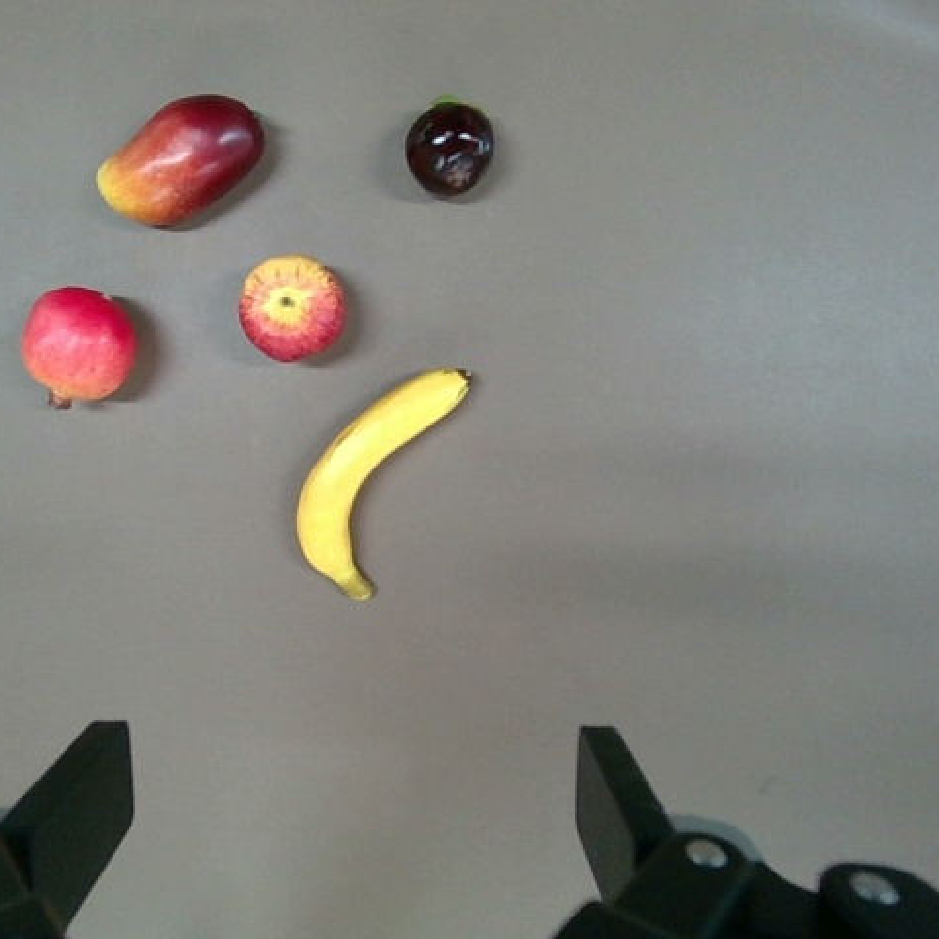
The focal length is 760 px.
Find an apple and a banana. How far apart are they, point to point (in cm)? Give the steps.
Apple: at (292, 312), depth ≈ 51.1 cm
Banana: at (339, 474), depth ≈ 55.1 cm
Difference across the image ≈ 11.3 cm
Depth difference = 55.1 - 51.1 = 4.0 cm
Distance = √(difference across the image² + depth difference²) = √(11.3² + 4.0²) = 12.0 cm
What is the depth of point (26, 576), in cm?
61.0
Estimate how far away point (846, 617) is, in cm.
59.1
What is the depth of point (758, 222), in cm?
55.1
